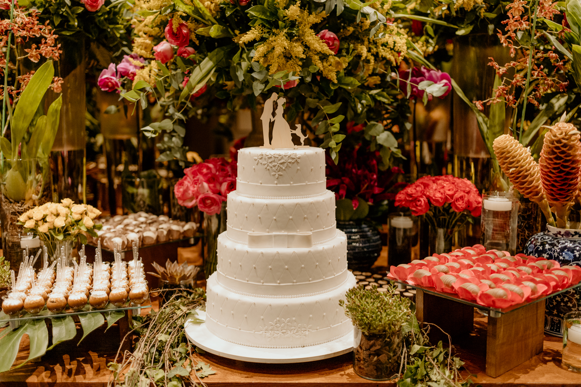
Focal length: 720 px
### The yellow rose bouquet at pixel x=61, y=223 length?
0.21 m

### Please check if the white fondant cake at pixel x=280, y=255's width goes beyond 0.12 m.
yes

### Compute the depth of the white fondant cake at pixel x=280, y=255 in camera coordinates.
1.59 m

### What would the white fondant cake at pixel x=280, y=255 measure tip to tip?
0.45 m

### Length of the straight line joining the tray of wrapped sweets at pixel x=141, y=231 and the yellow rose bouquet at pixel x=61, y=223?
0.28 m

